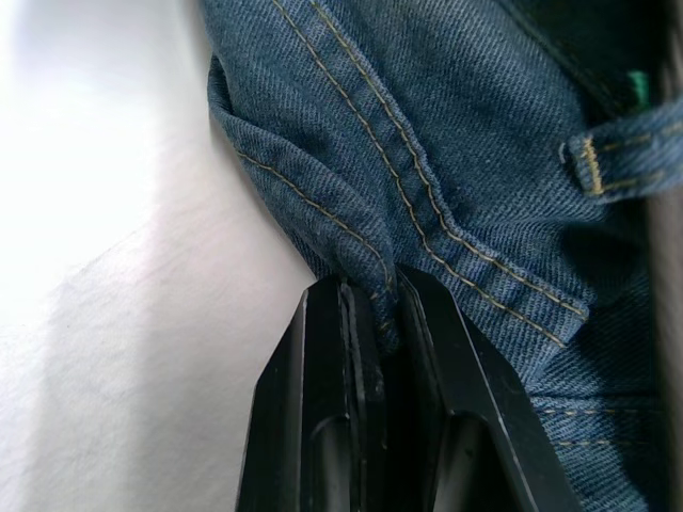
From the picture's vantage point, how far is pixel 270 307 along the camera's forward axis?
99mm

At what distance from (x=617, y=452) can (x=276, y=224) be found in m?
0.09

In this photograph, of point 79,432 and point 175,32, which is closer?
point 79,432

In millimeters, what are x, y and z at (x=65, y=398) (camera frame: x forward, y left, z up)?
(93, 61, -33)

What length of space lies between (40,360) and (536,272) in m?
0.11

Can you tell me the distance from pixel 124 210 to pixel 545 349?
107 millimetres

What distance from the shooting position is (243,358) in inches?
3.75

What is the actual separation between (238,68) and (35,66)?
76 mm

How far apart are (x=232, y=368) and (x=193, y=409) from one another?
12 millimetres

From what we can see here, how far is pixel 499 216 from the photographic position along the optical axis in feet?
0.29

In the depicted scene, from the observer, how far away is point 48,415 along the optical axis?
92 millimetres

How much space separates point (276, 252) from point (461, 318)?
1.94 inches

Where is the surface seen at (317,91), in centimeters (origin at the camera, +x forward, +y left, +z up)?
(10.2, 0.5, 3.9)

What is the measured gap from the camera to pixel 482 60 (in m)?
0.09

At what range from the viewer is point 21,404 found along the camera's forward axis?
0.09 m

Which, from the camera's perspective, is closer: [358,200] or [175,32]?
[358,200]

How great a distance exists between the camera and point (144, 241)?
10.7cm

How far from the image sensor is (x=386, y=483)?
0.205 ft

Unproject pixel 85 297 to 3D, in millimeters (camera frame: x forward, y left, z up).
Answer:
(102, 62, -11)

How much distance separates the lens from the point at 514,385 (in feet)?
0.20
